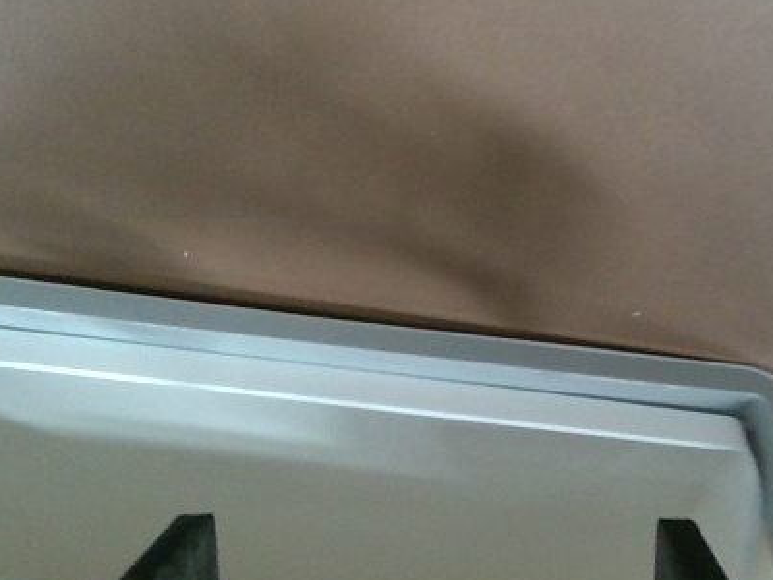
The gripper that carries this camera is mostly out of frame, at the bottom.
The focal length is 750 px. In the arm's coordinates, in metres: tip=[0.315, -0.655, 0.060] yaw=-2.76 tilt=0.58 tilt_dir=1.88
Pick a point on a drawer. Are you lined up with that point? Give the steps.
Drawer: at (437, 443)
Spot straight below the gripper: (436, 560)
Gap right in the picture ≈ -0.005 m
Gap up in the picture ≈ -0.017 m (measured in the arm's xy plane; from this camera angle, the point appears above the landing spot)
Picture right, in the arm's axes = (cos(yaw), sin(yaw)) = (cos(-2.76), sin(-2.76)) = (-0.928, -0.372)
Picture up, in the arm's axes = (-sin(yaw), cos(yaw)) = (0.372, -0.928)
Move = gap right × picture right + gap up × picture up = -0.005 × (-0.928, -0.372) + (-0.017) × (0.372, -0.928) = (-0.002, 0.018) m
New position = tip + move = (0.315, -0.655) + (-0.002, 0.018) = (0.313, -0.637) m
Length of the move = √((-0.002)² + 0.018²) = 0.018 m
Lined up (within 0.02 m)? 0.018 < 0.02, so yes
